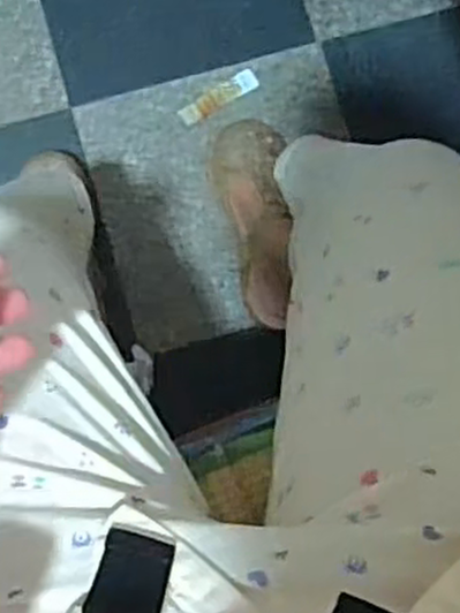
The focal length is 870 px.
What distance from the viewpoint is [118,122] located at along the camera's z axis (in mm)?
1002

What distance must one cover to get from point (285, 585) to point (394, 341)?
0.455 ft

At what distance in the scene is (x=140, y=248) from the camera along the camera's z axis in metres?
0.99

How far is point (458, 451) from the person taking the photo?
43.0 centimetres

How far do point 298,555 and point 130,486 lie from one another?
3.57 inches

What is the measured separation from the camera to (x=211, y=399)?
3.252 feet

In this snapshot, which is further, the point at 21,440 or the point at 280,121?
the point at 280,121

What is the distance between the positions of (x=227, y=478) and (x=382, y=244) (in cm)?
17.0

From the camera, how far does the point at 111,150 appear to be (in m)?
1.00

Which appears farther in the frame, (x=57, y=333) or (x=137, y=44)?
(x=137, y=44)

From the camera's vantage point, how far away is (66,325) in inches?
19.39

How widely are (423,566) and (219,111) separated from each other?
0.71 metres

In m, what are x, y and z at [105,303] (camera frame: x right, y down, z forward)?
(-0.139, -0.004, 0.973)

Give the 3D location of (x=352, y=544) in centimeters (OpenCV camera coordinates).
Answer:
(5.7, 11.1, 41.8)

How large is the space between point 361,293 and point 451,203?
0.244ft

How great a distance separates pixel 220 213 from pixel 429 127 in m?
0.27

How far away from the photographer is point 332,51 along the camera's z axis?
1035mm

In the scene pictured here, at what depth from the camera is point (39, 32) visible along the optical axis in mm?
1011

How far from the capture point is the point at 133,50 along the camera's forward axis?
1018 mm

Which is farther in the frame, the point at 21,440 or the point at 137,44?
the point at 137,44

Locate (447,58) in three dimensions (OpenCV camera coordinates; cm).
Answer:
(24.3, -27.8, 96.6)
